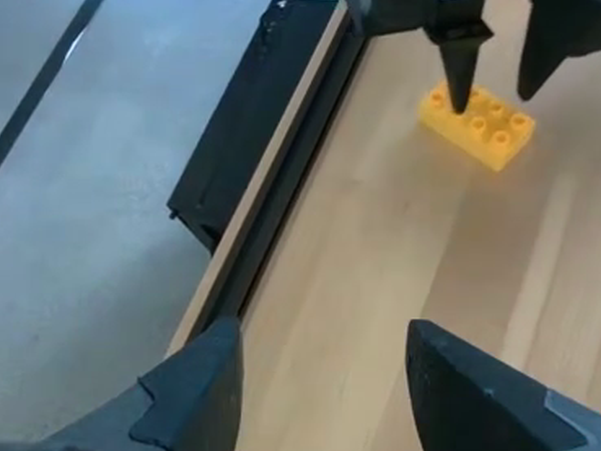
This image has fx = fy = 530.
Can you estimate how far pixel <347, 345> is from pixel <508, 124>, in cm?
about 17.0 cm
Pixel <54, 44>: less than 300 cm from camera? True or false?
true
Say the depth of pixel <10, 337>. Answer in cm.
about 125.3 cm
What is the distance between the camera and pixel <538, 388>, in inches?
about 2.9 in
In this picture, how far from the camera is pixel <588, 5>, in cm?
about 22.9 cm
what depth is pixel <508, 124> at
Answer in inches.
about 13.3 in
